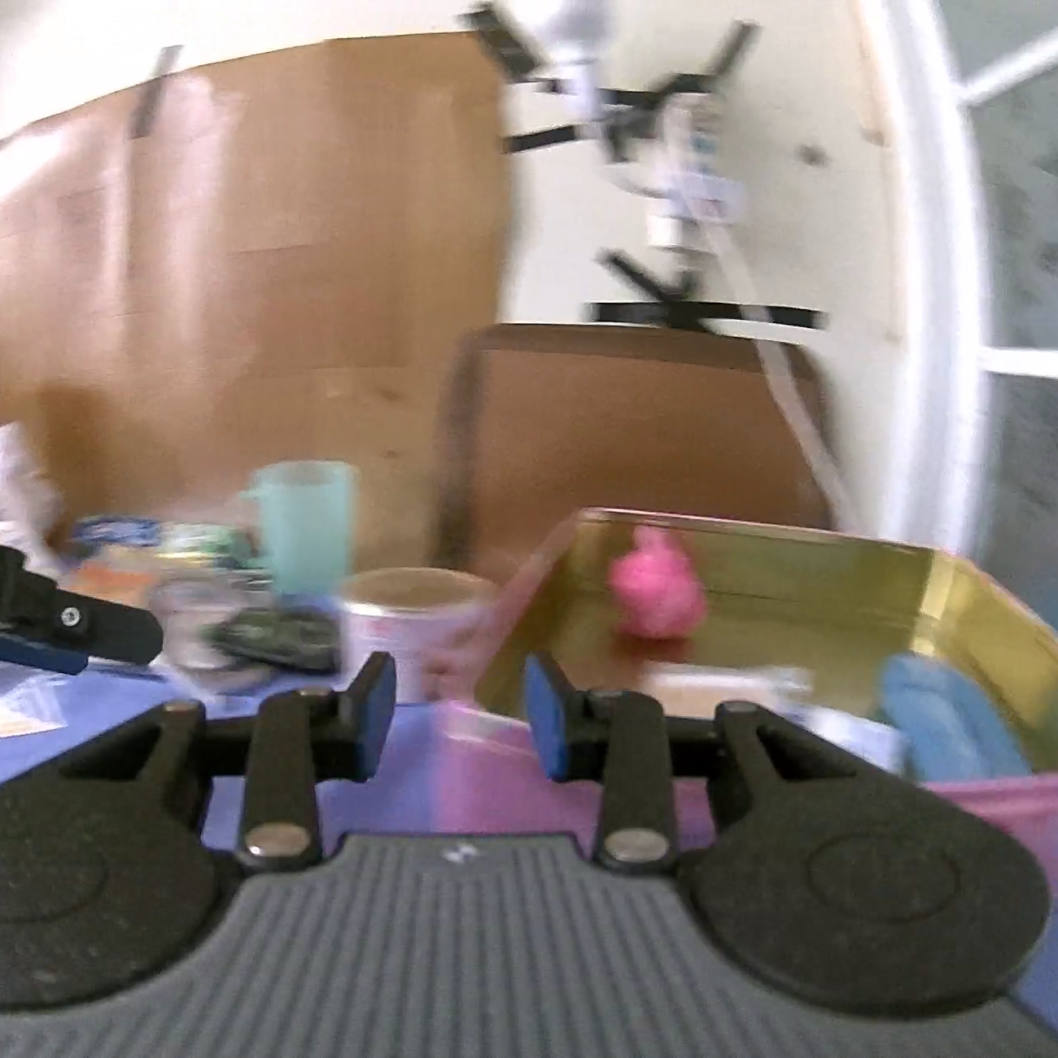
Width-wise, the pink soft toy comes in at 6 cm.
The distance between the lens and the small white tub is 31 cm.
The distance of the dark tape roll located at column 279, row 636 from the pink soft toy located at column 657, row 595 is about 24 cm.
Relative to the camera, the teal mug sits at a depth of 49 cm.
